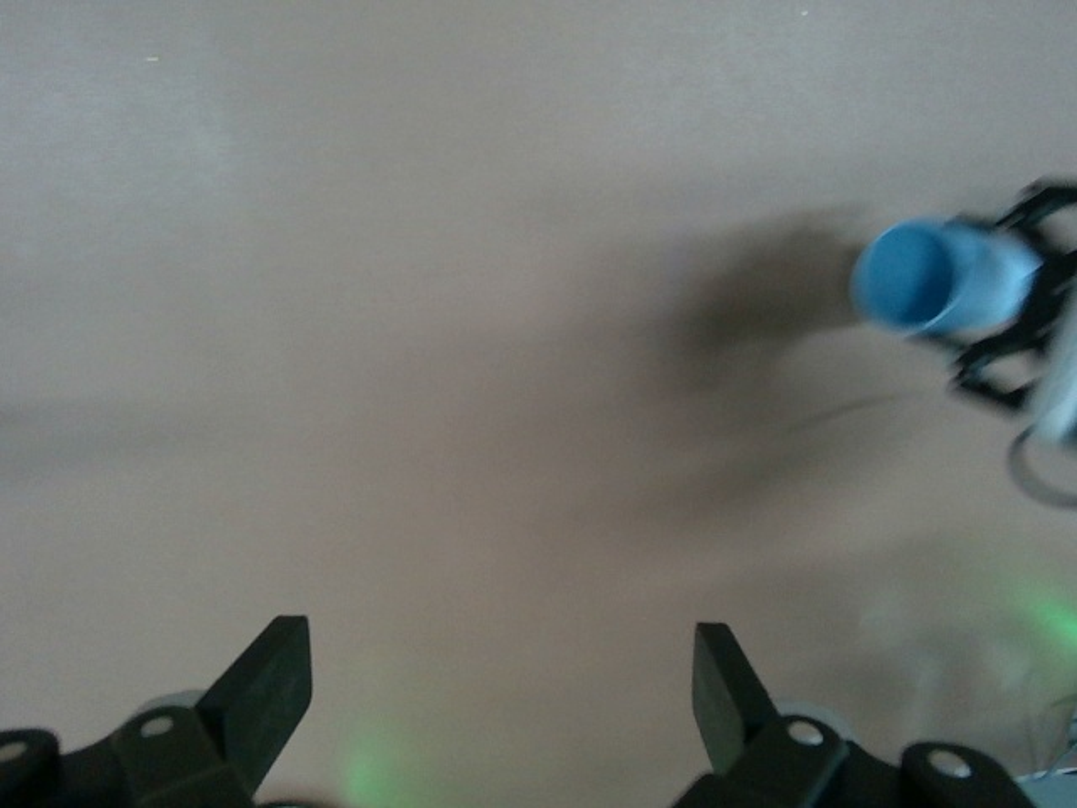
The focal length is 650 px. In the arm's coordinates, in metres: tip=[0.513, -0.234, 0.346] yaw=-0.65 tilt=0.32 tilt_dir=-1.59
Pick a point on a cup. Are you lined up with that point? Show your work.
Cup: at (938, 278)
Spot straight below the gripper: (439, 342)
Error right in the image: about 0.324 m
Error up in the image: about 0.048 m
Image right, in the arm's axes = (cos(yaw), sin(yaw)) = (cos(-0.65), sin(-0.65)) = (0.796, -0.605)
Image up, in the arm's axes = (-sin(yaw), cos(yaw)) = (0.605, 0.796)
Move = error right * image right + error up * image up = 0.324 * (0.796, -0.605) + 0.048 * (0.605, 0.796) = (0.287, -0.158) m
New position = tip + move = (0.513, -0.234) + (0.287, -0.158) = (0.800, -0.392) m
Length of the move = sqrt(0.287^2 + (-0.158)^2) = 0.328 m
Lined up (within 0.02 m)? 0.328 >= 0.02, so no
